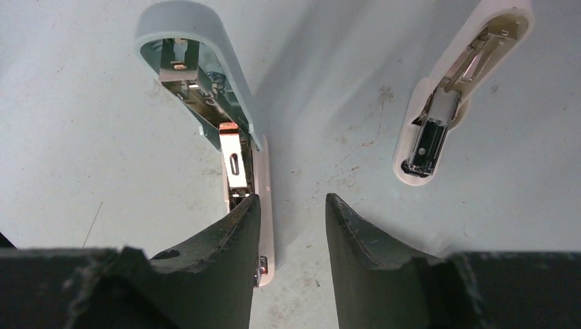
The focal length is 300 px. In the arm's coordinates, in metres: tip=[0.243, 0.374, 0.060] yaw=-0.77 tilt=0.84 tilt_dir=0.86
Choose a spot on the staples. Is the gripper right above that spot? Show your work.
Staples: pixel (445, 103)
Going straight down, the gripper lands at: (297, 187)
Error right in the image ≈ 0.089 m
Error up in the image ≈ 0.054 m
Image right, in the arm's axes = (cos(yaw), sin(yaw)) = (cos(-0.77), sin(-0.77)) = (0.718, -0.696)
Image up, in the arm's axes = (-sin(yaw), cos(yaw)) = (0.696, 0.718)
Move = error right * image right + error up * image up = 0.089 * (0.718, -0.696) + 0.054 * (0.696, 0.718) = (0.101, -0.023) m
New position = tip + move = (0.243, 0.374) + (0.101, -0.023) = (0.344, 0.351) m
Length of the move = sqrt(0.101^2 + (-0.023)^2) = 0.104 m
Lined up (within 0.02 m)? 0.104 >= 0.02, so no
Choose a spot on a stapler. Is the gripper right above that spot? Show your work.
Stapler: pixel (218, 103)
Going straight down, the gripper lands at: (297, 187)
Error right in the image ≈ -0.028 m
Error up in the image ≈ 0.046 m
Image right, in the arm's axes = (cos(yaw), sin(yaw)) = (cos(-0.77), sin(-0.77)) = (0.718, -0.696)
Image up, in the arm's axes = (-sin(yaw), cos(yaw)) = (0.696, 0.718)
Move = error right * image right + error up * image up = -0.028 * (0.718, -0.696) + 0.046 * (0.696, 0.718) = (0.012, 0.053) m
New position = tip + move = (0.243, 0.374) + (0.012, 0.053) = (0.255, 0.427) m
Length of the move = sqrt(0.012^2 + 0.053^2) = 0.054 m
Lined up (within 0.02 m)? 0.054 >= 0.02, so no
